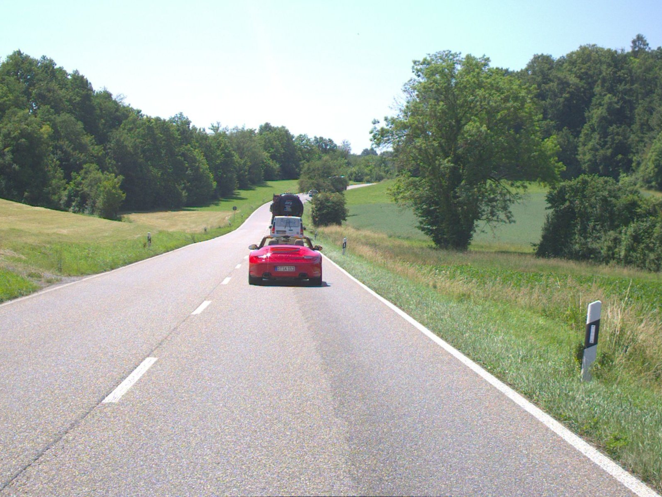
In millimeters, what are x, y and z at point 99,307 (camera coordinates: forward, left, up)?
(25331, 4131, -1037)

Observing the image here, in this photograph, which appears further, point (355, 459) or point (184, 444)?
point (184, 444)

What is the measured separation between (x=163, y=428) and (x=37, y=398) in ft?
7.10

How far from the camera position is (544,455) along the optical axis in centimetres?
959

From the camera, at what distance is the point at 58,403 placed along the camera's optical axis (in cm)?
1212

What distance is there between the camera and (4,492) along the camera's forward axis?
26.5 ft

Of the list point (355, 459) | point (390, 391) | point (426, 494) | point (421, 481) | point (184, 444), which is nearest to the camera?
point (426, 494)

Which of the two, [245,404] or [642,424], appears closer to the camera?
[642,424]

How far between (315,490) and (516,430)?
9.38 feet

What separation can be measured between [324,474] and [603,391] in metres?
4.51

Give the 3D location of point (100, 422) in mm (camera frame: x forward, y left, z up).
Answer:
(10980, 1783, -1336)

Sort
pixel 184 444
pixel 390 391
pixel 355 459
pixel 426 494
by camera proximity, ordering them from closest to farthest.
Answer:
pixel 426 494
pixel 355 459
pixel 184 444
pixel 390 391

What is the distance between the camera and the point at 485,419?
11351 mm

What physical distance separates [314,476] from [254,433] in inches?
71.8

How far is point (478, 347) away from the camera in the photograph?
1720 centimetres

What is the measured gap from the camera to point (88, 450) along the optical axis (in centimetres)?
972

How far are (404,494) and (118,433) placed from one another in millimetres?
3036

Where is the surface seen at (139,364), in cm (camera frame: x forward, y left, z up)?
(1539, 208, -125)

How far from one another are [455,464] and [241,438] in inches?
73.0

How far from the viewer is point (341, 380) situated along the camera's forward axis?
14.0 metres

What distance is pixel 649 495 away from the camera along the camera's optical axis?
8.23m

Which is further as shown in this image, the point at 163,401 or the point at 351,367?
the point at 351,367

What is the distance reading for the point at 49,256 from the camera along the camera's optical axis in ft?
130
